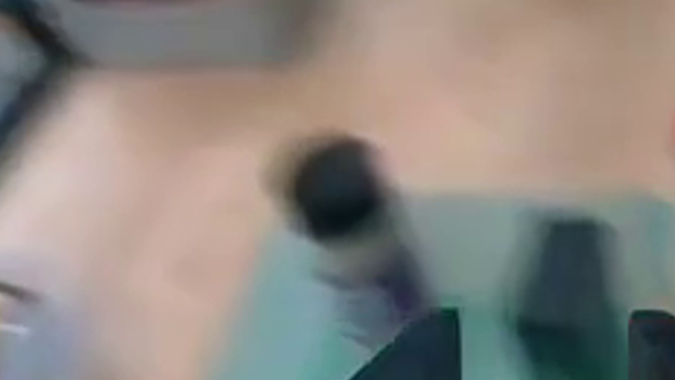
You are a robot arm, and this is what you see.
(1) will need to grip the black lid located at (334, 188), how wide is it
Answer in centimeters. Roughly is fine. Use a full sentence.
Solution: The span of the black lid located at (334, 188) from edge to edge is 4cm.
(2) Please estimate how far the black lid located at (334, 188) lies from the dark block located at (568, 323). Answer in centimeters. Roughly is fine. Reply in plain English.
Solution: Straight-line distance, the black lid located at (334, 188) to the dark block located at (568, 323): 11cm.
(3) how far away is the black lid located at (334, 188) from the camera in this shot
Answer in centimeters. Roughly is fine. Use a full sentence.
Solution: From where the picture was taken, the black lid located at (334, 188) is about 38cm away.
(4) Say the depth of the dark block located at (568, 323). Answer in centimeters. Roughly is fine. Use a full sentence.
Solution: The camera's distance to the dark block located at (568, 323) comes out to 35cm.
